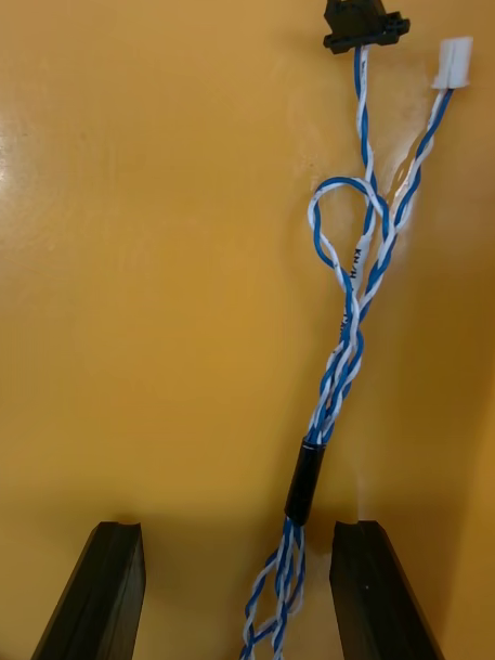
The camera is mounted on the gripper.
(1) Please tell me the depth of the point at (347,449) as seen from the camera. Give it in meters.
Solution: approximately 0.103 meters
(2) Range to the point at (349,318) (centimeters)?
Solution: approximately 9.0 centimeters
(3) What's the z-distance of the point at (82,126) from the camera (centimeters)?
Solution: approximately 8.3 centimeters
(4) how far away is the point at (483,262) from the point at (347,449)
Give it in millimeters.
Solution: approximately 53 millimeters
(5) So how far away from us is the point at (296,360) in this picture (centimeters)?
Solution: approximately 9.7 centimeters
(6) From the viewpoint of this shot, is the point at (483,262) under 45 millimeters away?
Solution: no
